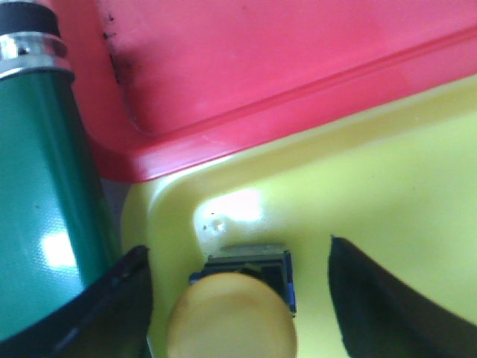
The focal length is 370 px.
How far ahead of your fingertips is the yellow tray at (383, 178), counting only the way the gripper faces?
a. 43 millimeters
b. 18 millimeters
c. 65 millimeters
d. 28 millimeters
c. 65 millimeters

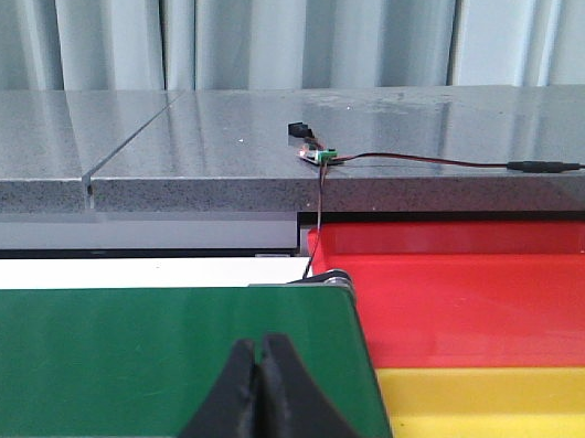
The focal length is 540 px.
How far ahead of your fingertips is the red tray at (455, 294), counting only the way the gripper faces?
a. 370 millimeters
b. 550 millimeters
a. 370 millimeters

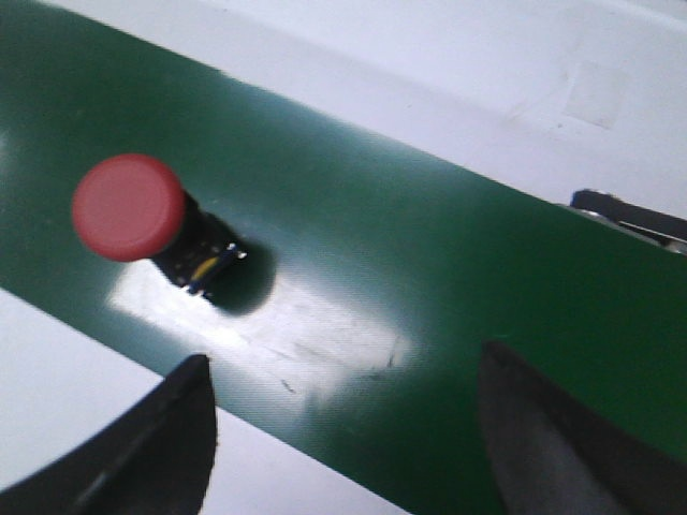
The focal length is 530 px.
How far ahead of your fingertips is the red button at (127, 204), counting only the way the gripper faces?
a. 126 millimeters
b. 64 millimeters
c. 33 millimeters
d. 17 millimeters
b. 64 millimeters

